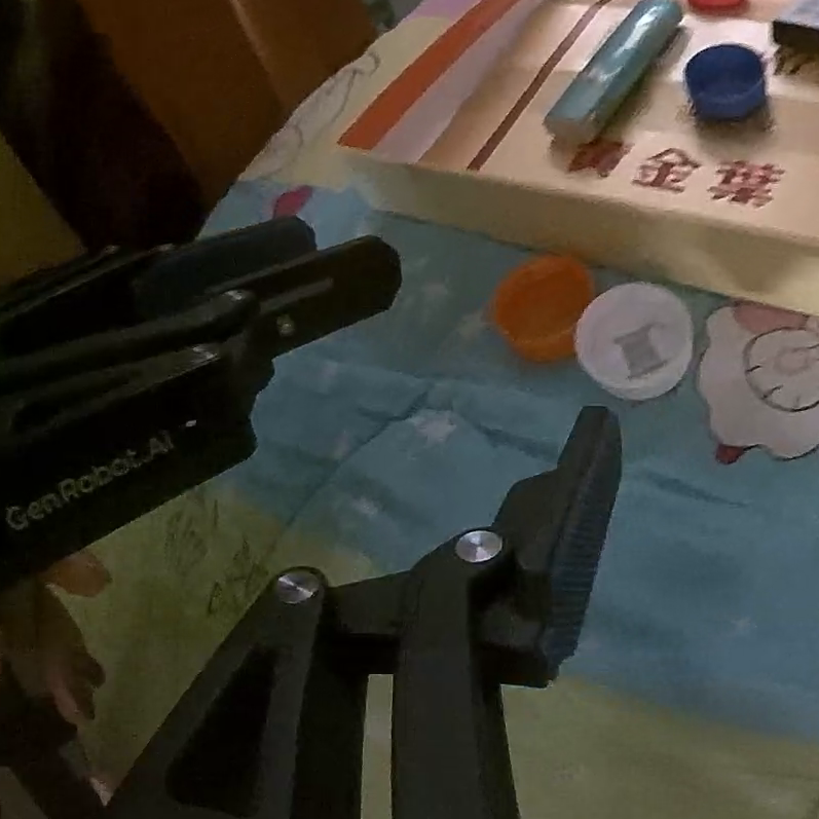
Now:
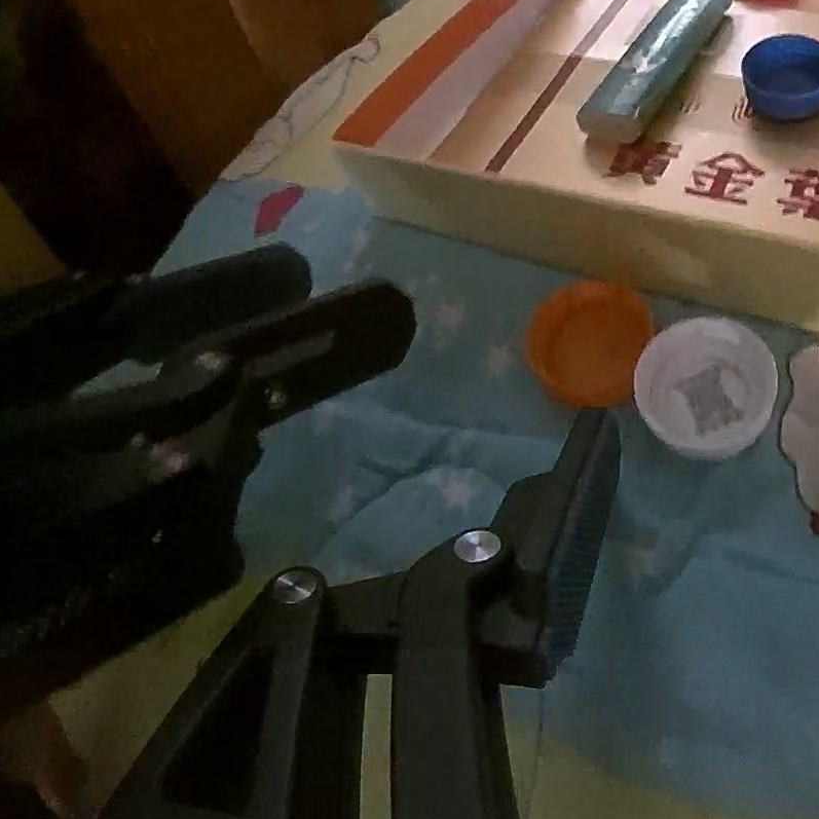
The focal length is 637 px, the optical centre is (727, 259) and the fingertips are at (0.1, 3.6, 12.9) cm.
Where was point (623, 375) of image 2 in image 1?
[567, 331]
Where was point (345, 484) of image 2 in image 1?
[344, 428]
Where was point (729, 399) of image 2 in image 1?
[656, 351]
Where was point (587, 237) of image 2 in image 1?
[547, 223]
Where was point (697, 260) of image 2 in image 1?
[637, 240]
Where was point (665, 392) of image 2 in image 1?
[603, 345]
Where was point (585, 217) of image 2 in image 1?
[546, 206]
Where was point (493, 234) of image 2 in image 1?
[471, 222]
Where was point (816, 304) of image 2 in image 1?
[735, 274]
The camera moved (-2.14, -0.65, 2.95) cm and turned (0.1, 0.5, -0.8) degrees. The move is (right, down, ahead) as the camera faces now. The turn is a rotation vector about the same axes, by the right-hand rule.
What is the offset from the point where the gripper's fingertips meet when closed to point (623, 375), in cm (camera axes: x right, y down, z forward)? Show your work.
Match in image 1: (567, 331)
Lens distortion: small
Corrected for the turn = (567, 331) rotated by (-0.1, -0.5, 0.8) degrees = (560, 330)
Shift in x = 560 − 623 = -63 px
Pixels from centre = 560 − 727 = -167 px
Depth = (focal length × move right − pixels from centre × move ahead) / shift = (637 × (-2.14) − (-167) × 2.95) / (-63) = (-1363.18 − (-492.65)) / (-63) = -870.53 / (-63) = 13.8 cm
Right of the camera = (x − centre x) × depth / focal length = (623 − 727) × 13.8 / 637 = -2.3 cm
Down from the camera = (y − centre y) × depth / focal length = (375 − 259) × 13.8 / 637 = 2.5 cm
From the fingertips = (right, down, depth) − fingertips = (-2.3, 2.5, 13.8) − (0.1, 3.6, 12.9) = (-2.4, -1.1, 0.9) cm
If I closed now, would that point be between the fingertips? maybe
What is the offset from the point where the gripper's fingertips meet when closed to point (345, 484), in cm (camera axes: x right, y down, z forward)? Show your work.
Match in image 1: (344, 428)
Lens distortion: too large to triangulate
Depth by eye ≈ 12.9 cm
Right of the camera ≈ -9.4 cm
Down from the camera ≈ 5.5 cm
From the fingertips = (right, down, depth) − fingertips = (-9.4, 5.5, 12.9) − (0.1, 3.6, 12.9) = (-9.5, 1.9, 0.0) cm
If I closed now, would that point be between the fingertips? no
